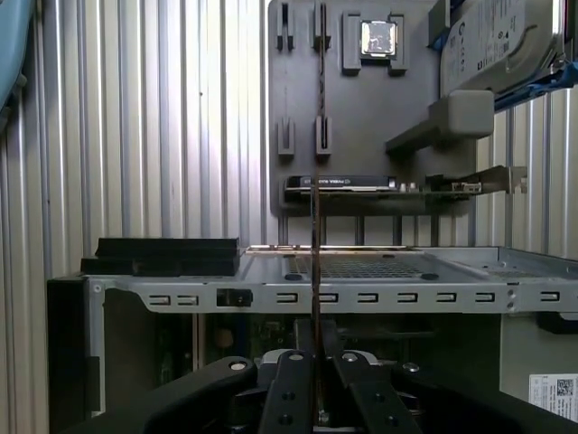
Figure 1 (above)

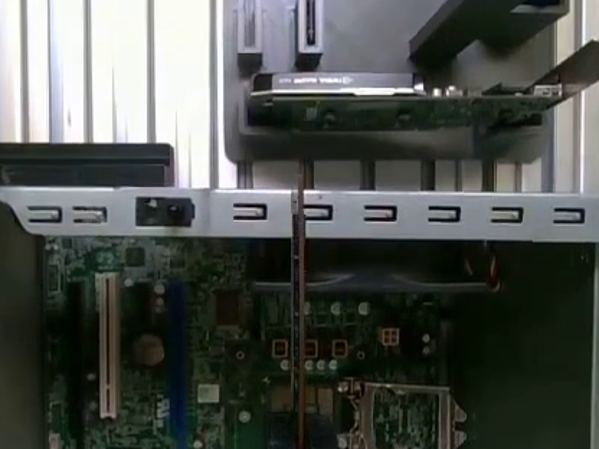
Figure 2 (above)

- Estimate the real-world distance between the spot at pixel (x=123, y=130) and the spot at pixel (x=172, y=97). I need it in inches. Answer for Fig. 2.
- approx. 1.5 inches
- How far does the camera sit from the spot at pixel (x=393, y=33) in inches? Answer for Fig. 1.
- approx. 13.4 inches
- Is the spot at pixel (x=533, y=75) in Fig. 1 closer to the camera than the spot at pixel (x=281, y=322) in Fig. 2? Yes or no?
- yes
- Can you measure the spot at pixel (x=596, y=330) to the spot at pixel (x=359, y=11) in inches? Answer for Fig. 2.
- approx. 9.4 inches
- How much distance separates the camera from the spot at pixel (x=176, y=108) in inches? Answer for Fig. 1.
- approx. 13.9 inches
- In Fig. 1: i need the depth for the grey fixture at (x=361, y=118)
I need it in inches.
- approx. 14.0 inches
